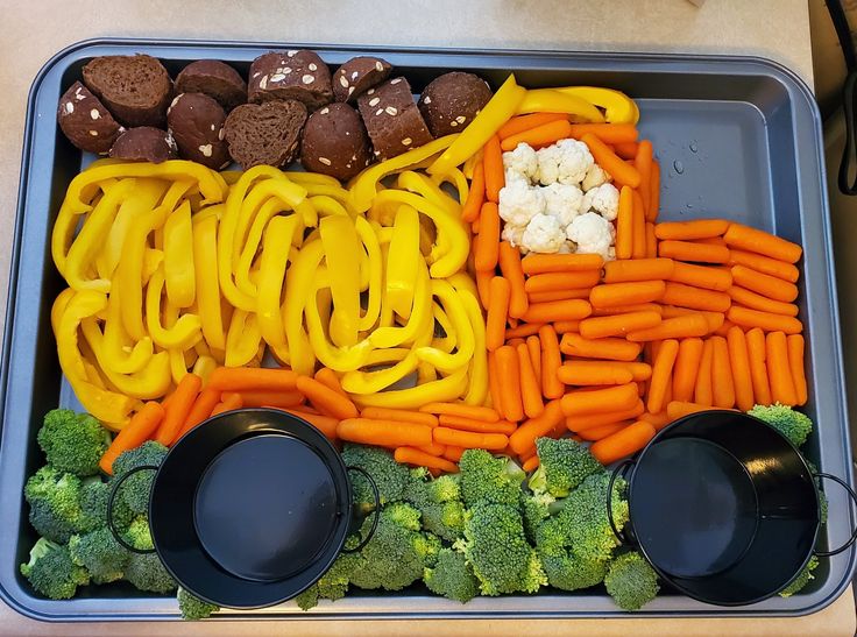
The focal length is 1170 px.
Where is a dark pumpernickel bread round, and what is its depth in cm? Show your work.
Location: (130, 87)
Edges: (86, 63), (165, 106)
Size in the image = √((165 − 86)² + (106 − 63)²) = 90 px
Actual size ≈ 6.2 cm
Distance from the camera = focal length × actual size ÷ size in the image = 1170 × 6.2 ÷ 90 = 80.6 cm
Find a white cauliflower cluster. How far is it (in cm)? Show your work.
Location: (558, 200)
Edges: (503, 160), (614, 242)
Size in the image = √((614 − 503)² + (242 − 160)²) = 138 px
Actual size ≈ 9.6 cm
Distance from the camera = focal length × actual size ÷ size in the image = 1170 × 9.6 ÷ 138 = 81.4 cm
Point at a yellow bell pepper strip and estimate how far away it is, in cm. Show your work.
Location: (147, 169)
Edges: (69, 184), (221, 177)
Size in the image = √((221 − 69)² + (184 − 177)²) = 152 px
Actual size ≈ 10.4 cm
Distance from the camera = focal length × actual size ÷ size in the image = 1170 × 10.4 ÷ 152 = 80.1 cm
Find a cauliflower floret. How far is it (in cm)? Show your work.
Location: (564, 162)
Edges: (539, 170), (590, 154)
Size in the image = √((590 − 539)² + (170 − 154)²) = 53 px
Actual size ≈ 3.8 cm
Distance from the camera = focal length × actual size ÷ size in the image = 1170 × 3.8 ÷ 53 = 83.9 cm
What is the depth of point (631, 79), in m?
0.848
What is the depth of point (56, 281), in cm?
80.9
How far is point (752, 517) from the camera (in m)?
0.743
